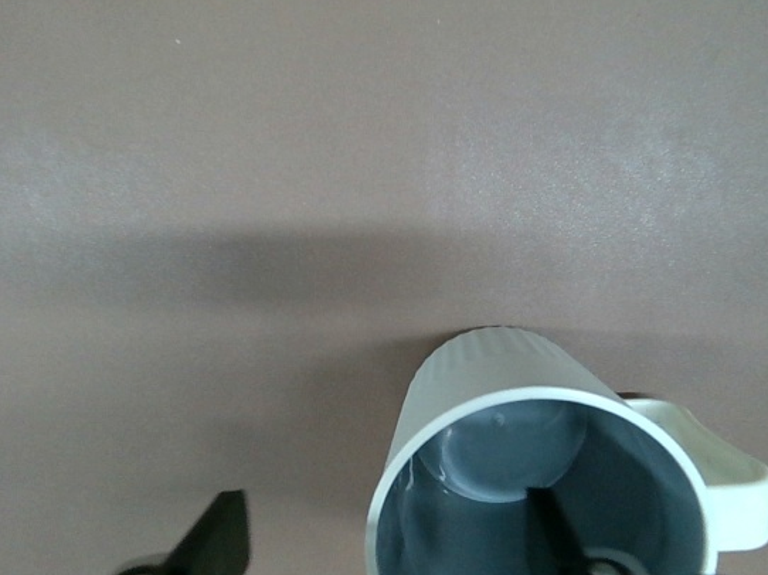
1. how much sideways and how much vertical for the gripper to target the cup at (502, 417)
right: 1.7 inches and up: 0.4 inches
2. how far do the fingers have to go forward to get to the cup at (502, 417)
2.2 inches
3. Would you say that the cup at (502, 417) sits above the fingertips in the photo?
yes
